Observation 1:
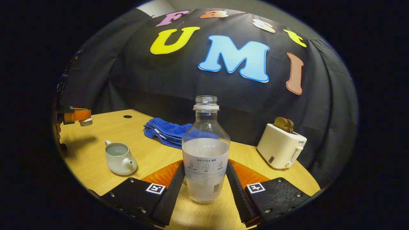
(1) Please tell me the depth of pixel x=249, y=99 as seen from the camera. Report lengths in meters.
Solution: 0.424
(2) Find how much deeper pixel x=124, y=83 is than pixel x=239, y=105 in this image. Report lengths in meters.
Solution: 0.094
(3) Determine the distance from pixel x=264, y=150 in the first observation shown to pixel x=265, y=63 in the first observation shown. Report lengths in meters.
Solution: 0.459
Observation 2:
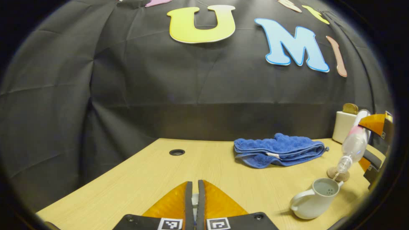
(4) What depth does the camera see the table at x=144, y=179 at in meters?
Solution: 0.270
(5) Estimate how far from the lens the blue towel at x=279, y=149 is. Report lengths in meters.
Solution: 0.376
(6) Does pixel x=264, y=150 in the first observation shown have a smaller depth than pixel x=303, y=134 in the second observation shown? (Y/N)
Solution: Y
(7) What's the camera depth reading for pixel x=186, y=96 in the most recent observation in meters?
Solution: 0.540
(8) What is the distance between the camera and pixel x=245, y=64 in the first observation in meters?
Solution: 0.395
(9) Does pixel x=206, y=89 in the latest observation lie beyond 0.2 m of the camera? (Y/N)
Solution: Y
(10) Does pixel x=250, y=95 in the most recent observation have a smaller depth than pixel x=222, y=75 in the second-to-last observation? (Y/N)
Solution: N
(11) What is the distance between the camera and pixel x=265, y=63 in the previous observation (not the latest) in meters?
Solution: 0.377
